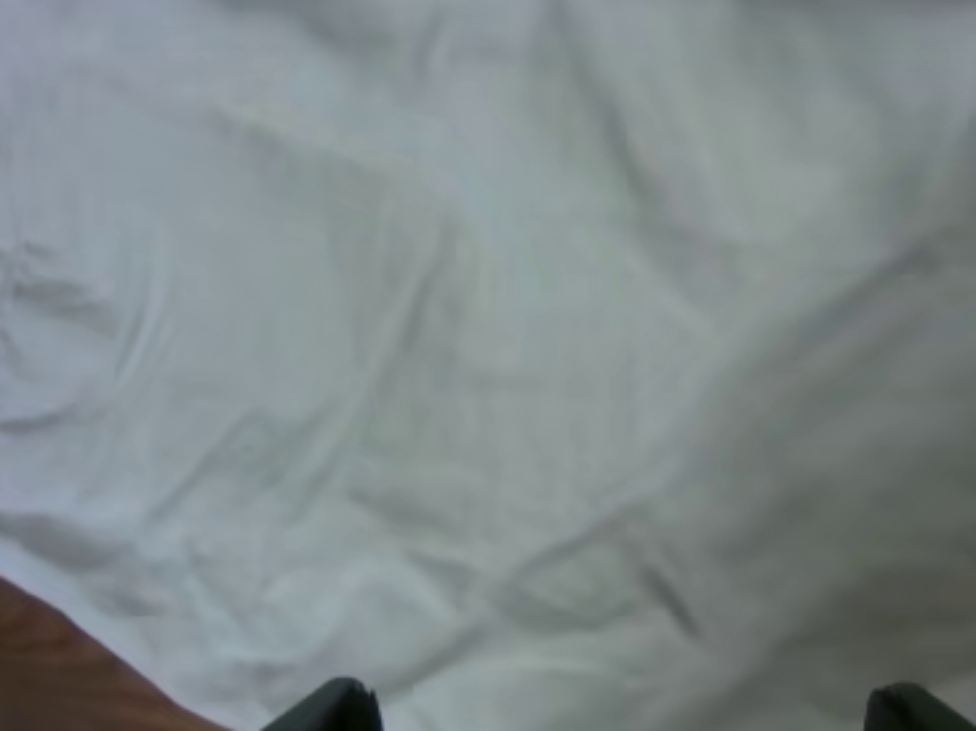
Query: I want to know the distance between the gripper fingertips and the cloth at (630, 337). A rough figure will do.
Result: 12 centimetres
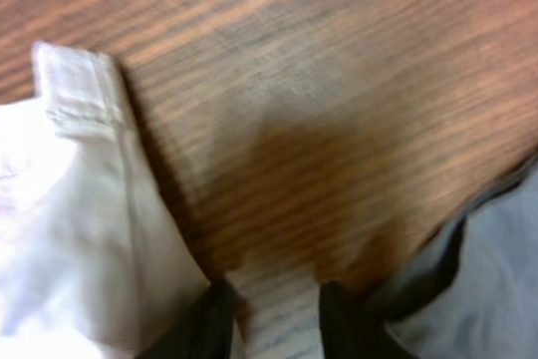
Query: I want to know the distance between the gripper fingertips and the cloth at (491, 298). A rough figure will do.
Result: 7 centimetres
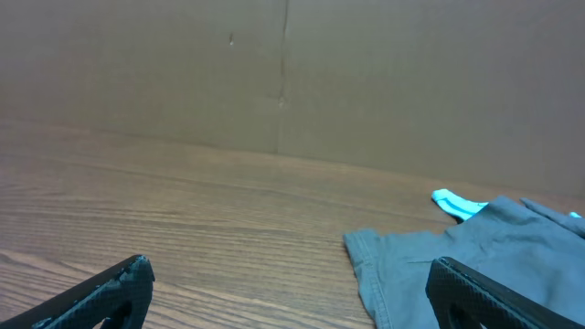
Query: I want to know the distance between the gripper fingertips and the cloth at (518, 242). A rough figure will do.
Result: 40 centimetres
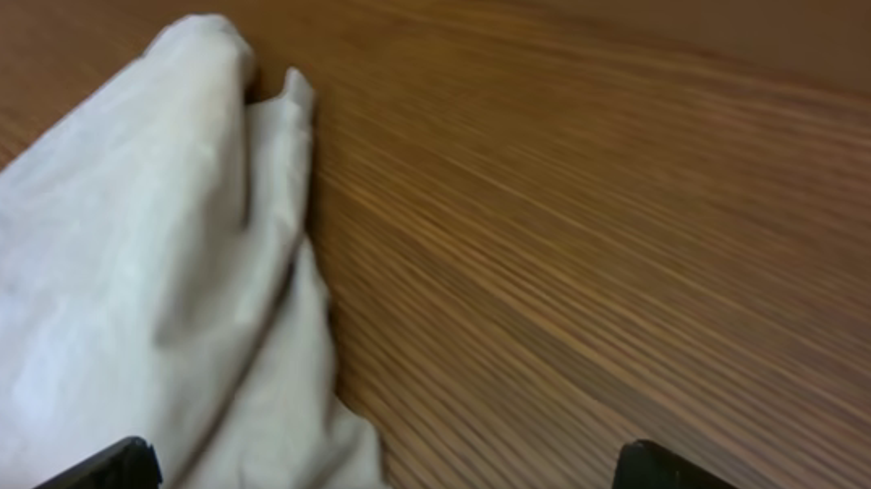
Query: I want to know the distance between the gripper fingertips and the cloth at (157, 340). A rough figure will do.
Result: 14 centimetres
